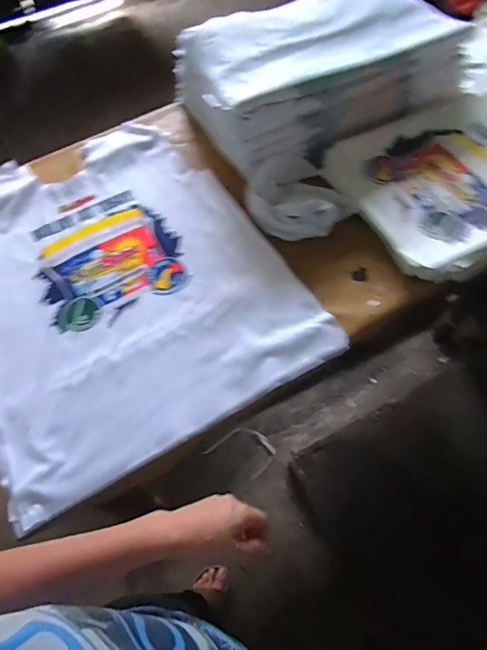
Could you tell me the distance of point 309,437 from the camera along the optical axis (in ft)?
4.498

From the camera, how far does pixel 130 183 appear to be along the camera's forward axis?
0.898 metres

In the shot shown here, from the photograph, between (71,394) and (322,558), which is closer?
(71,394)

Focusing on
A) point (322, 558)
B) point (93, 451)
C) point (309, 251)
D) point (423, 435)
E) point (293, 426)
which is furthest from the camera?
point (293, 426)

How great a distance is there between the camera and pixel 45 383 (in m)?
0.694

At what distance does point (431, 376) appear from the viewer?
140.1 cm

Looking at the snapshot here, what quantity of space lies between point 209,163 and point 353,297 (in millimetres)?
433

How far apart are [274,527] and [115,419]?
0.723m

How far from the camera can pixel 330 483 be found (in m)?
1.163

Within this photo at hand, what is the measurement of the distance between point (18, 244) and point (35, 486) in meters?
0.477

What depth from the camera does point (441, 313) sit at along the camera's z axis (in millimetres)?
1392

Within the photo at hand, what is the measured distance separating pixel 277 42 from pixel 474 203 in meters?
0.520

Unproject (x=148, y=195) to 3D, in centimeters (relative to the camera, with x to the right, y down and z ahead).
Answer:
(-19.9, -27.1, 88.2)

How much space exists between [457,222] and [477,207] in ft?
0.180

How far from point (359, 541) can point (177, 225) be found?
81.1 cm

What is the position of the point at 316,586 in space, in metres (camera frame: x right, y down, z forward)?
(0.163, 0.588, 0.989)

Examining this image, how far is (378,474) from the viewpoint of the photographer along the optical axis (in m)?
1.102

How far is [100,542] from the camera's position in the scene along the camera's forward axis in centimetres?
40.3

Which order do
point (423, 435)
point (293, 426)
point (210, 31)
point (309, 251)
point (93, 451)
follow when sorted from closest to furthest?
1. point (93, 451)
2. point (309, 251)
3. point (210, 31)
4. point (423, 435)
5. point (293, 426)

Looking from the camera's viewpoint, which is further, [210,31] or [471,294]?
[471,294]

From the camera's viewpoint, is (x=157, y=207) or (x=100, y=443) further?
(x=157, y=207)

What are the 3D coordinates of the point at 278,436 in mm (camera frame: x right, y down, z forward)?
(111, 353, 1371)

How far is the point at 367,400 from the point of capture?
4.599ft
